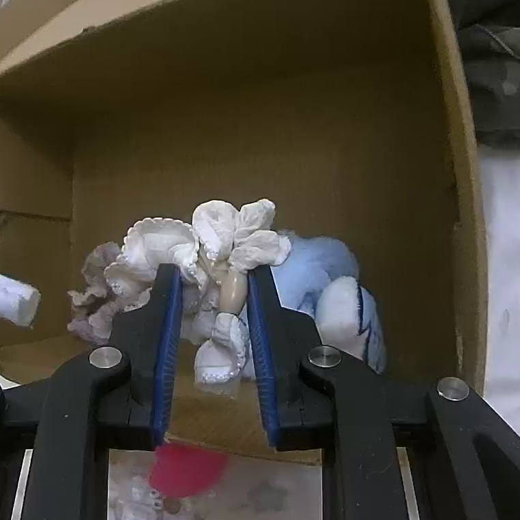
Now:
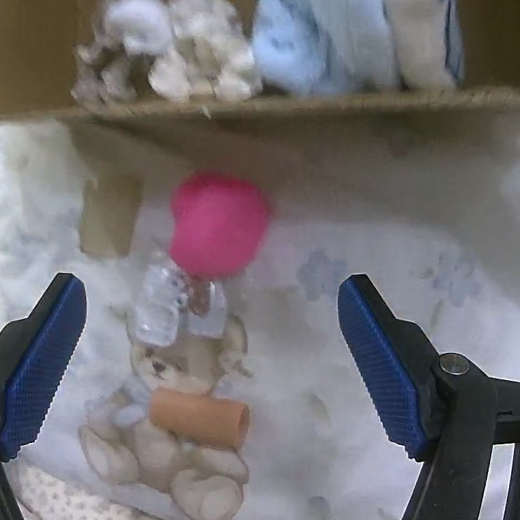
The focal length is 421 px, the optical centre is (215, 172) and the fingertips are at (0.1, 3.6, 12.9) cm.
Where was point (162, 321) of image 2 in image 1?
[143, 517]
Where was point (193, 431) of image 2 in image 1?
out of view
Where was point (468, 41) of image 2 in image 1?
[393, 337]
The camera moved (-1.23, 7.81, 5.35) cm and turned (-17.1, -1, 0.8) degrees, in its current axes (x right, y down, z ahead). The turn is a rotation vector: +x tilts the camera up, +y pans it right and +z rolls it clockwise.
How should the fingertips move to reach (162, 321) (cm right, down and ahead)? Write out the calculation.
Same point in image 1: (143, 517)
Lens distortion: too large to triangulate
Estimated depth ≈ 20.0 cm
Right of the camera ≈ -2.7 cm
Down from the camera ≈ 7.5 cm
Offset = (right, down, depth) - fingertips = (-2.7, 7.5, 20.0) - (0.1, 3.6, 12.9) = (-2.8, 3.9, 7.1) cm
Between the fingers? no
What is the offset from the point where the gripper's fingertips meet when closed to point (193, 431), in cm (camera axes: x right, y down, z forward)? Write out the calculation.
Same point in image 1: out of view, so can't triangulate
Estimated depth ≈ 18.0 cm
Right of the camera ≈ -1.1 cm
Down from the camera ≈ 12.8 cm
Offset = (right, down, depth) - fingertips = (-1.1, 12.8, 18.0) - (0.1, 3.6, 12.9) = (-1.2, 9.2, 5.1) cm
Between the fingers? no
